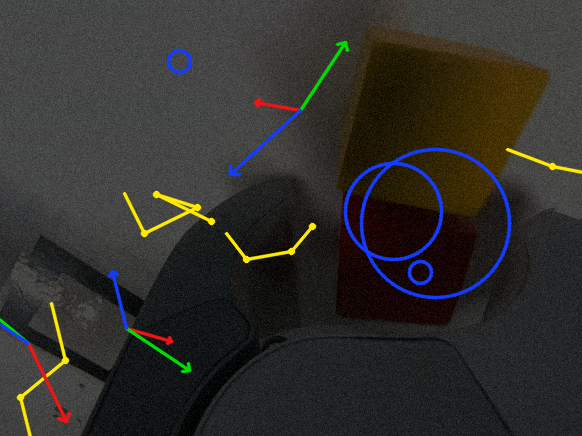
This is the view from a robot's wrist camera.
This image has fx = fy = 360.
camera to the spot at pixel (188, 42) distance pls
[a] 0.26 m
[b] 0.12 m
b
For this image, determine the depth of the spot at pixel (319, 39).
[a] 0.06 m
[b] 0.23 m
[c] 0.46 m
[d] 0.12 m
d
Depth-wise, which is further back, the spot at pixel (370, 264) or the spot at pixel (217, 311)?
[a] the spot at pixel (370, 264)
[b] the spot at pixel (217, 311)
a
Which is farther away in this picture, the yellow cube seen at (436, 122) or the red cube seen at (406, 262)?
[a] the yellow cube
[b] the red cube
b
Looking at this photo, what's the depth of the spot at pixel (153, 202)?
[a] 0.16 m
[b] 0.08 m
a
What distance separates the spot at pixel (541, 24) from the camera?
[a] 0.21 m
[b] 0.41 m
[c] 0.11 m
c
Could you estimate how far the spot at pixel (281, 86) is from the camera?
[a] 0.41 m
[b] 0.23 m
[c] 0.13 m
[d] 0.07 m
c
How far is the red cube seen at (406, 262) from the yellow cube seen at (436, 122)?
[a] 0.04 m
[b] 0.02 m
a
